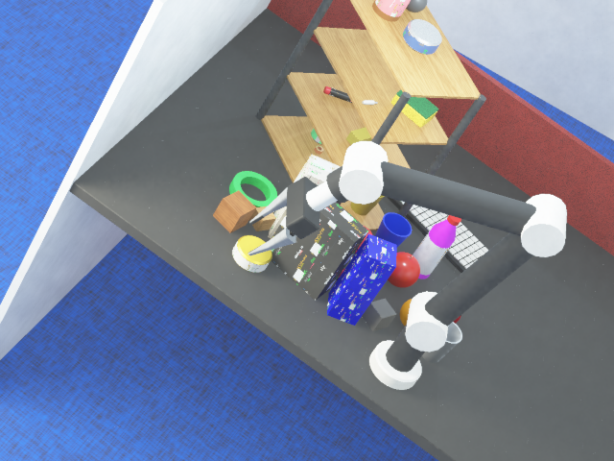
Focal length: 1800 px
Question: distance from camera to the can at 422,36?
a. 2.11 m b. 4.02 m
Answer: b

Question: If you measured straight from the spot at pixel 233,251 to the can at 422,36 with a ruler, what would you get?
a. 0.63 m b. 0.98 m
Answer: a

Question: Which is further off, the spot at pixel 289,299 or the spot at pixel 60,358?
a. the spot at pixel 289,299 b. the spot at pixel 60,358
Answer: b

Question: Estimate the distance between the camera and the block at 234,211.
a. 8.44 m b. 4.02 m
Answer: b

Question: By what amount is the spot at pixel 37,72 deeper than the spot at pixel 233,251?
a. 0.31 m b. 1.36 m c. 0.65 m
Answer: b

Question: Quick one: depth of the spot at pixel 340,101?
a. 4.30 m b. 2.77 m
Answer: a

Question: Distance from the block at 234,211 to the spot at pixel 340,101?
a. 0.31 m b. 0.45 m
Answer: b

Question: Distance of the spot at pixel 256,85 relative to the spot at pixel 37,72?
a. 1.13 m b. 0.53 m
Answer: a

